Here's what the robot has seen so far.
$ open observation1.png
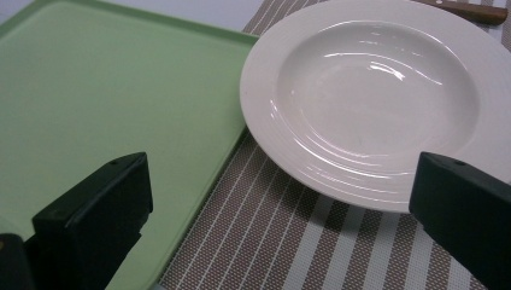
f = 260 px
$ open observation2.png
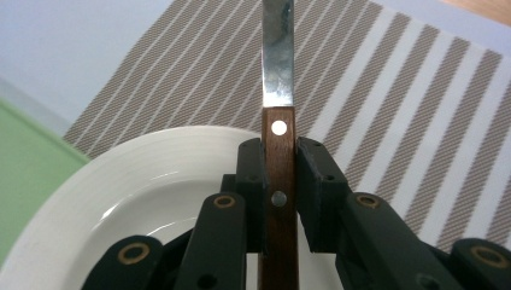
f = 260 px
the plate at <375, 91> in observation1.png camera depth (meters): 0.23
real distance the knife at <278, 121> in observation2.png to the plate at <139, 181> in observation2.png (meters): 0.10
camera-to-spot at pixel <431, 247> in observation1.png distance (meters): 0.17
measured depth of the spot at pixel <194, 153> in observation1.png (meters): 0.23
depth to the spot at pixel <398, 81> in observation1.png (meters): 0.23
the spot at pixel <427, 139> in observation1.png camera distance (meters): 0.20
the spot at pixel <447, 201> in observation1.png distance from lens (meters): 0.08
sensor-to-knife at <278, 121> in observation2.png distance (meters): 0.09
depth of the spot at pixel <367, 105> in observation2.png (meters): 0.18
